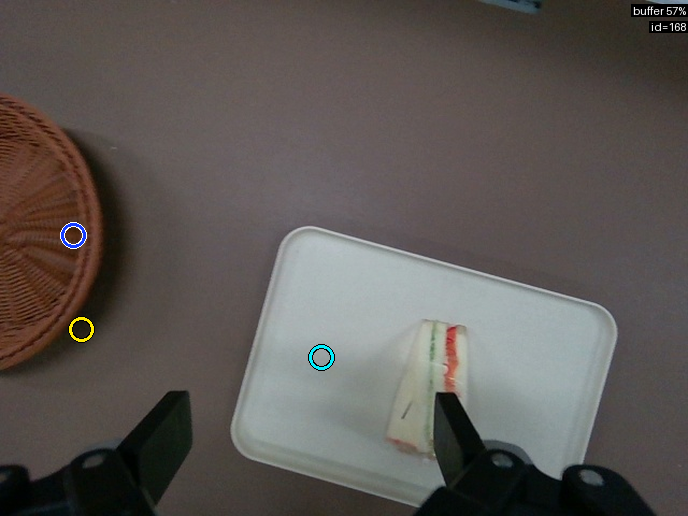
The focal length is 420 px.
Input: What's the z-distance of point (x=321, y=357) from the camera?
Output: 46.4 centimetres.
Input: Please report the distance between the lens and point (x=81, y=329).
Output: 47.3 centimetres.
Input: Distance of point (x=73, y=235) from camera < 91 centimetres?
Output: Yes.
